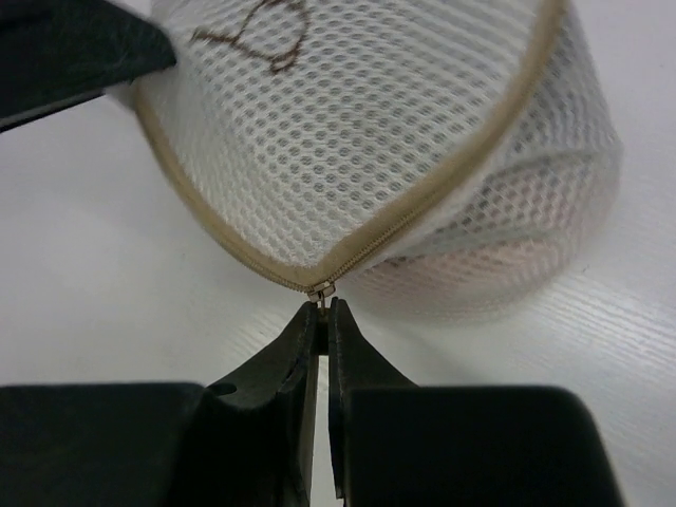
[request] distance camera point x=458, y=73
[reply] 14.5 cm.
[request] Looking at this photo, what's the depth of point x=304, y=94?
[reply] 15.2 cm.
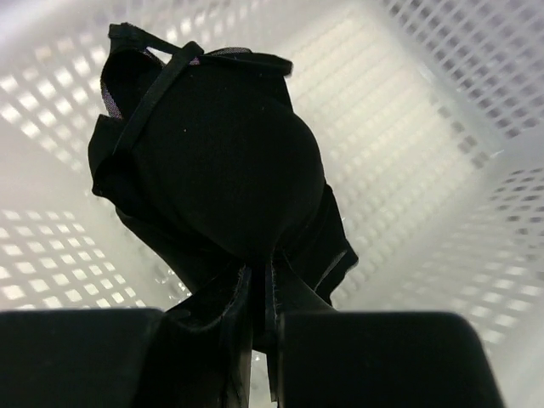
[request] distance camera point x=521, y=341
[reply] 14.8 cm.
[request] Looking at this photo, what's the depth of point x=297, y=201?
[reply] 13.4 cm.
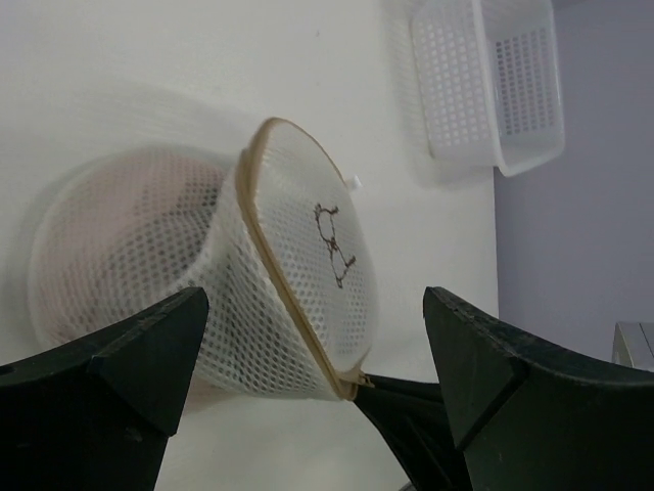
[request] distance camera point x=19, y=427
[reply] 6.1 cm.
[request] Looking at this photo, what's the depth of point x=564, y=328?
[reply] 68.8 cm.
